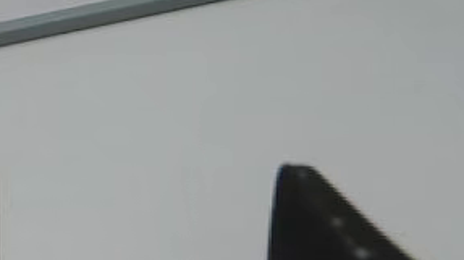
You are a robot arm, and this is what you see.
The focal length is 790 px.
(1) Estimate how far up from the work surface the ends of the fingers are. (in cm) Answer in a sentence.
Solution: To bring its tips level with the work surface, the hand must descend 22.3 centimeters.
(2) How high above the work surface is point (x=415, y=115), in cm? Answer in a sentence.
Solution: Measured up from the work surface, point (x=415, y=115) is at 0.0 centimeters.
